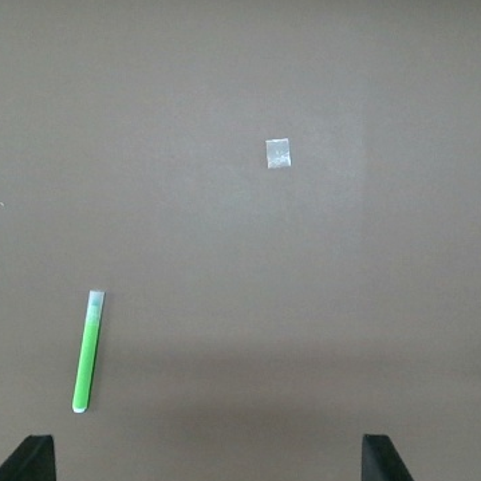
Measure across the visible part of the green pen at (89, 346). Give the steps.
Actual size ≈ 13.2 cm
Opposite edges: (79, 413), (98, 292)
Size in the image = √((98 − 79)² + (413 − 292)²) = 122 px
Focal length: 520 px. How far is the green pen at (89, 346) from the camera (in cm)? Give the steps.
Depth = focal length × actual size ÷ size in the image = 520 × 13.2 ÷ 122 = 56.3 cm
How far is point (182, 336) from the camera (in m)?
0.557
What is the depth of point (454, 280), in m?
0.547
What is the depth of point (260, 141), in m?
0.551
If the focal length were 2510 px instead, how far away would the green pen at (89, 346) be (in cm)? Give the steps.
Depth = focal length × actual size ÷ size in the image = 2510 × 13.2 ÷ 122 = 271.6 cm
